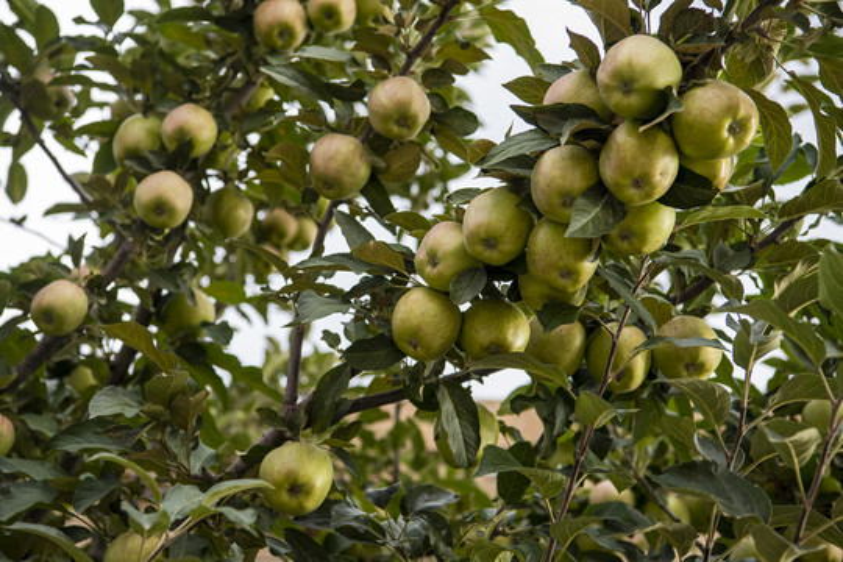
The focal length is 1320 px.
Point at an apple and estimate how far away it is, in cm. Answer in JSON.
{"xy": [637, 77], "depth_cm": 110.3}
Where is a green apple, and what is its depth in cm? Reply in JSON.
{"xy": [714, 120], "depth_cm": 112.0}
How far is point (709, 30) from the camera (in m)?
1.195
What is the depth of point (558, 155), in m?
1.157
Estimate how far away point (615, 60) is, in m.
1.122
